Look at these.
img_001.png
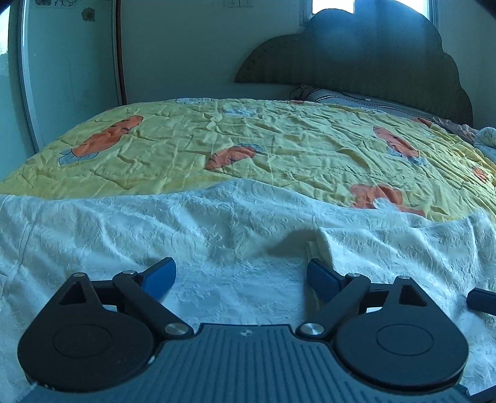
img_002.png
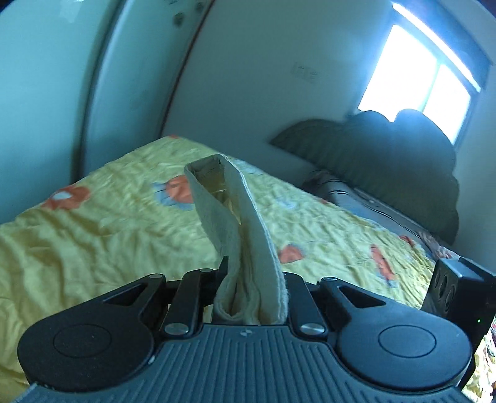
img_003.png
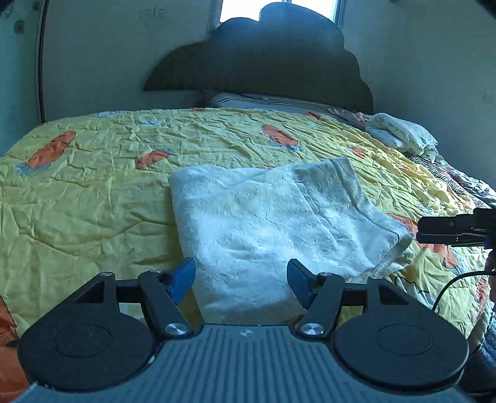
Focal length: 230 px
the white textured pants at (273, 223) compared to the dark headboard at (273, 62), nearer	white textured pants
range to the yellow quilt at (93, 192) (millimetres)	286
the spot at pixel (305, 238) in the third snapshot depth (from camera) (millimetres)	239
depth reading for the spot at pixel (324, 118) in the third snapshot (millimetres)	930
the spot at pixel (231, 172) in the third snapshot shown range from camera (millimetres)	321
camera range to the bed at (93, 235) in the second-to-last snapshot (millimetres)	274
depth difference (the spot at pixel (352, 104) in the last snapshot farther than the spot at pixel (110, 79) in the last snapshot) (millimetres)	791
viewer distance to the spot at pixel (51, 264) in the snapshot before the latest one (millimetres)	201
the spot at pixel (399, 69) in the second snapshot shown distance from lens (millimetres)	1203
